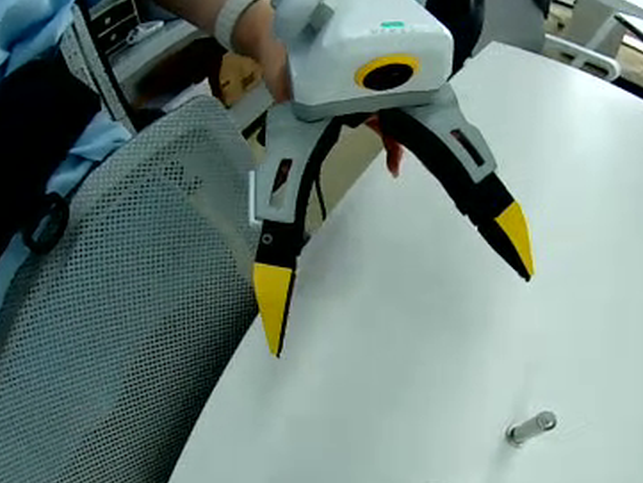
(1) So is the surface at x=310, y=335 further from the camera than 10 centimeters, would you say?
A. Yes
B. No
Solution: A. Yes
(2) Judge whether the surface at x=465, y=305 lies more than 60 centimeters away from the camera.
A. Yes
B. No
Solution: B. No
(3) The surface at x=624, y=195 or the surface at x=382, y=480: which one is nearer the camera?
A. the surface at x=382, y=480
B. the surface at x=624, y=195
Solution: A. the surface at x=382, y=480
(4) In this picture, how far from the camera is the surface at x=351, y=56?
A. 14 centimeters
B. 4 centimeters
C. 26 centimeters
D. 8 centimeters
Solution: A. 14 centimeters
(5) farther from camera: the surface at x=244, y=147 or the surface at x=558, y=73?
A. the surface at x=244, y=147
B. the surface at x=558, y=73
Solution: B. the surface at x=558, y=73
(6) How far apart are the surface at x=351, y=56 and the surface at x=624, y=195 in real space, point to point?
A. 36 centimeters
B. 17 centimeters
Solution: A. 36 centimeters
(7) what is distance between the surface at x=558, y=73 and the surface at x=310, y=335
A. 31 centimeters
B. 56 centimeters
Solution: B. 56 centimeters
